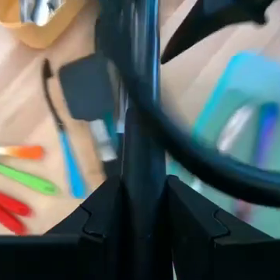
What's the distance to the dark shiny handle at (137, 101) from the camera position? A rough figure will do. 0.10 m.
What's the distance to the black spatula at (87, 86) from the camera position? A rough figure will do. 0.36 m.
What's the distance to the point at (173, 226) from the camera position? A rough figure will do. 0.09 m.
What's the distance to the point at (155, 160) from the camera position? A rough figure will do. 0.09 m.
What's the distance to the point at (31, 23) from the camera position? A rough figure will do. 0.35 m.
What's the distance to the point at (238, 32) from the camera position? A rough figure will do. 0.38 m.
